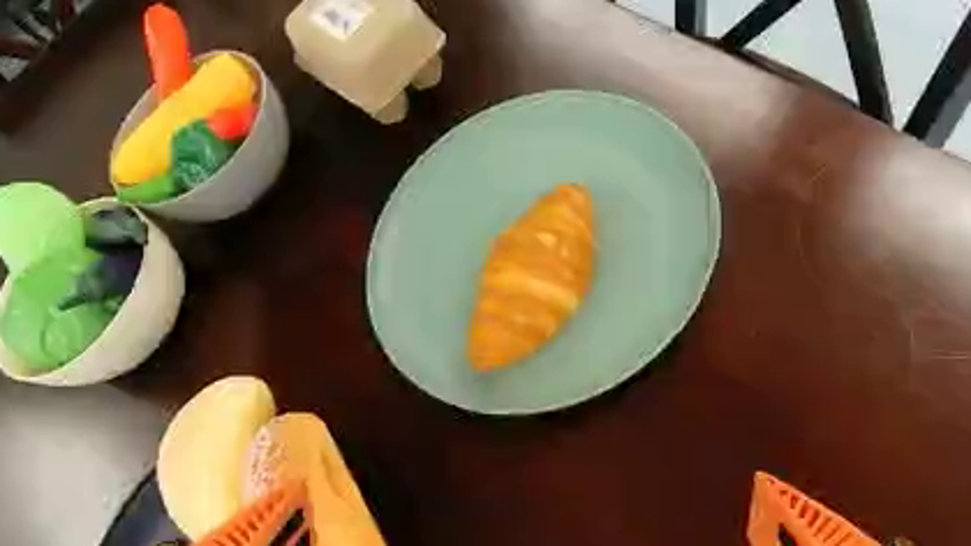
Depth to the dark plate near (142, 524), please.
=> Roughly 40.5 centimetres.
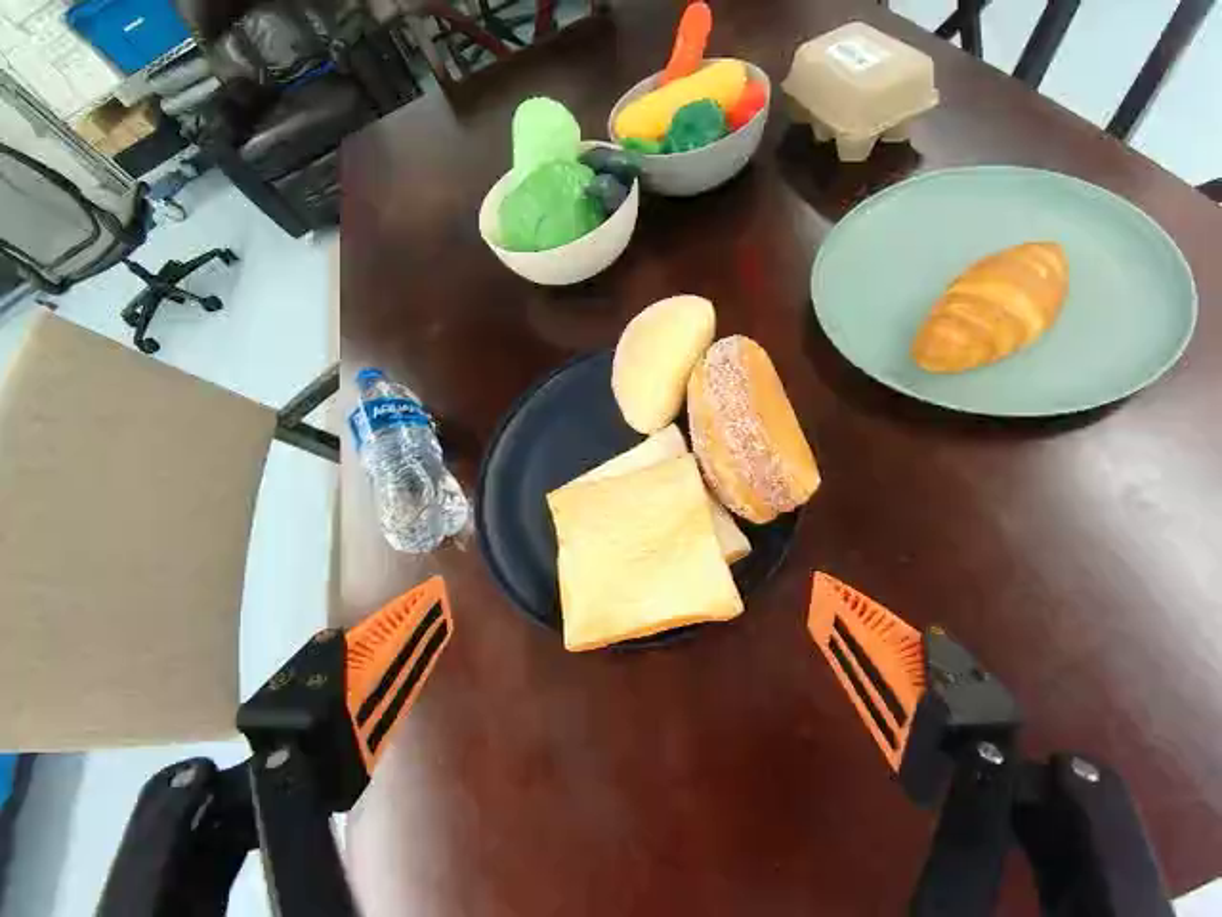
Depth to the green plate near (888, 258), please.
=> Roughly 38.7 centimetres.
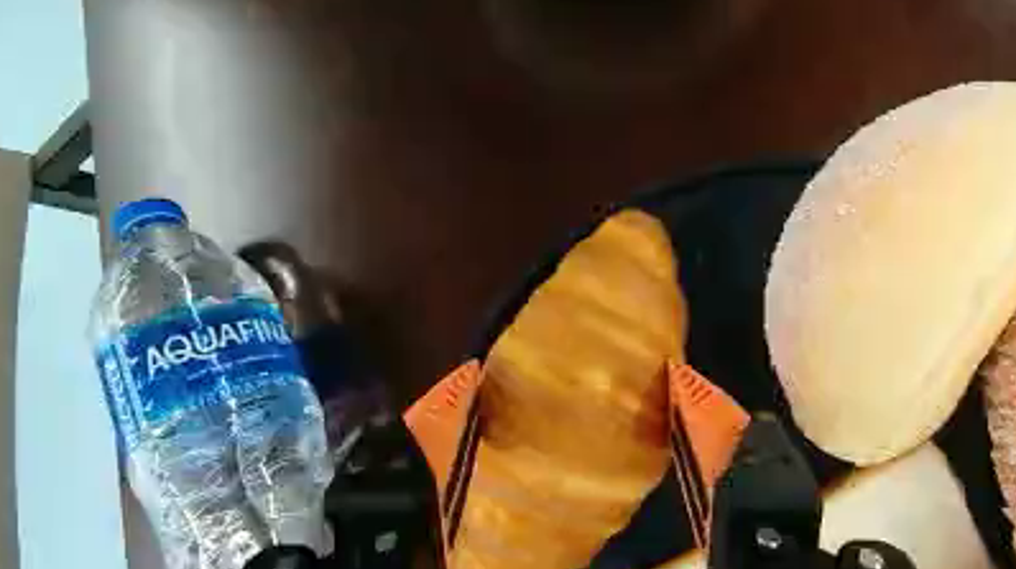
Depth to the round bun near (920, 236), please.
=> Roughly 15.7 centimetres.
